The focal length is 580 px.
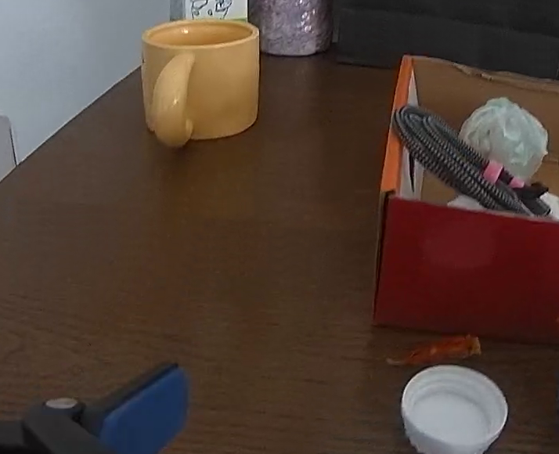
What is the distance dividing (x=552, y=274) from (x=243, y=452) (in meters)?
0.149

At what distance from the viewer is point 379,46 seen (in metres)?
0.629

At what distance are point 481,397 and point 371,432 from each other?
4.6 centimetres

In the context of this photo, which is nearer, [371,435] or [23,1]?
[371,435]

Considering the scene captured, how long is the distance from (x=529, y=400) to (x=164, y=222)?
0.757ft

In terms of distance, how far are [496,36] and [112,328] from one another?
0.515 meters

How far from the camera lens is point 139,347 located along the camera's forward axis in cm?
26.4

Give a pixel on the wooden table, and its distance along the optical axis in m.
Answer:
(106,265), 0.316 m

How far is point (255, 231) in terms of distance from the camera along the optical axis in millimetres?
346

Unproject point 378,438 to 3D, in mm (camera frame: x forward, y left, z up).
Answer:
(219, -37, -84)

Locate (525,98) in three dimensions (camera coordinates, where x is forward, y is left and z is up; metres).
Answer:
(0.412, -0.186, 0.100)

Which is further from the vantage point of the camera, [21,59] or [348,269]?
[21,59]

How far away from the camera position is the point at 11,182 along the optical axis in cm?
39.6

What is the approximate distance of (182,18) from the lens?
589 millimetres

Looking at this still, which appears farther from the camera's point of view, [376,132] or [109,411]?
[376,132]

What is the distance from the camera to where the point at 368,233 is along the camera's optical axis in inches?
13.53

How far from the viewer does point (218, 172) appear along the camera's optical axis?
0.407m

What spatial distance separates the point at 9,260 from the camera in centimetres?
31.8
